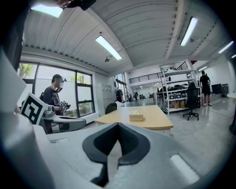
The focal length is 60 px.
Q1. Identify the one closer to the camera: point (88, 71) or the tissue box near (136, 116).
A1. the tissue box near (136, 116)

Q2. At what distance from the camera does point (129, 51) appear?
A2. 1.91 meters

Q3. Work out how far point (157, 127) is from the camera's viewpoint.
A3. 0.40 meters

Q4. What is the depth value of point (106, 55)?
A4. 1.99 meters

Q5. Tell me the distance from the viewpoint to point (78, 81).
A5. 2.19 meters

